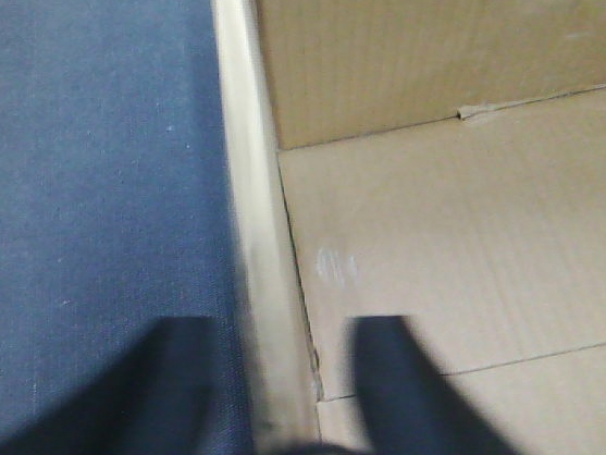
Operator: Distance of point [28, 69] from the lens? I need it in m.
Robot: 0.395 m.
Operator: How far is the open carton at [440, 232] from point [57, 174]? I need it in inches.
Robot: 10.0 in.
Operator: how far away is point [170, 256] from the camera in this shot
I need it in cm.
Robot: 33.9 cm.
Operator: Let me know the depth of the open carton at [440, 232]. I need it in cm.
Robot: 30.4 cm.
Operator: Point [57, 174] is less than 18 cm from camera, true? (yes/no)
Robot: No.
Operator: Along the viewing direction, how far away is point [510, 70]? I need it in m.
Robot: 0.296 m.
